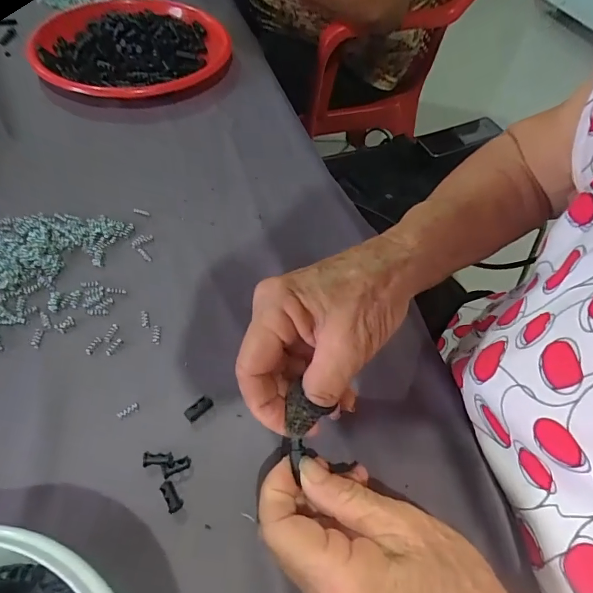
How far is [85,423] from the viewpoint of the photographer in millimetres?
265

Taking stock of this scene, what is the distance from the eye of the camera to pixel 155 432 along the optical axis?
0.267 meters

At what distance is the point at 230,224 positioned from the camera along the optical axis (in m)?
0.372

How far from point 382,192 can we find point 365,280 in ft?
1.416

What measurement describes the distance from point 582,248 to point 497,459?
12.4cm

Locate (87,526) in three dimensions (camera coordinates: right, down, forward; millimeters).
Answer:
(-116, 127, 232)

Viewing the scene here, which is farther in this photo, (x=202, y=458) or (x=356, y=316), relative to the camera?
(x=202, y=458)

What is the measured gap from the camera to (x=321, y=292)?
0.691 feet

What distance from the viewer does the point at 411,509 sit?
0.203m

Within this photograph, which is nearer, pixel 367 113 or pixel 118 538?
pixel 118 538

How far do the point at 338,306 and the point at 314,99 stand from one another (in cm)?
65.6

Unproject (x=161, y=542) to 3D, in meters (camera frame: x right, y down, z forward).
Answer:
(-0.075, 0.136, 0.233)

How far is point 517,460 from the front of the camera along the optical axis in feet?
0.755

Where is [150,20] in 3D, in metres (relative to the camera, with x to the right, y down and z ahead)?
(-0.173, -0.327, 0.498)

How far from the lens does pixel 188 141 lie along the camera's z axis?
43.8 centimetres

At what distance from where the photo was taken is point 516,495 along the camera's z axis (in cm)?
23.0

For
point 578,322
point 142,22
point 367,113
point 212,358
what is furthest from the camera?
point 367,113

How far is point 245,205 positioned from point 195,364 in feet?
0.532

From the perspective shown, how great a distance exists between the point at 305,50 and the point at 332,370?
2.116 feet

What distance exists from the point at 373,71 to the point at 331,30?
133mm

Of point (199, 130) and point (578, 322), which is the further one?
point (199, 130)

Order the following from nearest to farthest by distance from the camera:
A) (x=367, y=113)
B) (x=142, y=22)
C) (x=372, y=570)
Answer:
1. (x=372, y=570)
2. (x=142, y=22)
3. (x=367, y=113)

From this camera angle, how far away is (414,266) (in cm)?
22.5
